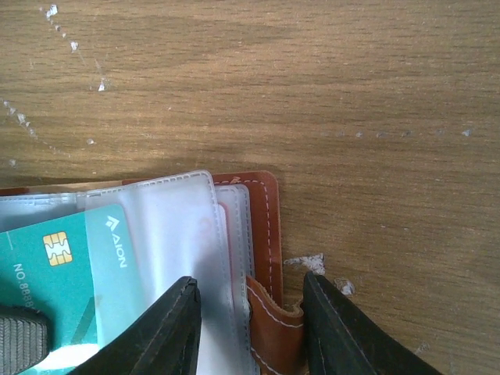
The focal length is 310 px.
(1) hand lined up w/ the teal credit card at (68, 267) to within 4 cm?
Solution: No
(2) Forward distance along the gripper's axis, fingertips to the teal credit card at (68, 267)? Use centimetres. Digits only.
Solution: 1.2
